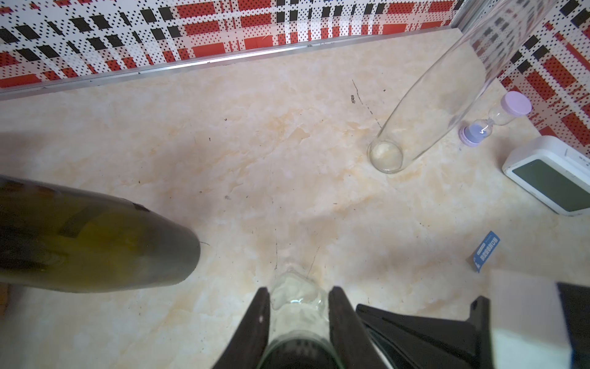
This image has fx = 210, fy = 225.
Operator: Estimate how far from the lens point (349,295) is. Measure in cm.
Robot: 30.7
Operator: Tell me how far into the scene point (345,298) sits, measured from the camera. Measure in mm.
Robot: 87
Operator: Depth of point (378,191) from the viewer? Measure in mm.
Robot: 371
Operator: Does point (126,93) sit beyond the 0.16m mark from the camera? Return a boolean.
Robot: True
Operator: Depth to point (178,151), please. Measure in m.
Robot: 0.365
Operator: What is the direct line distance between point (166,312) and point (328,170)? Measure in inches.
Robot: 12.4
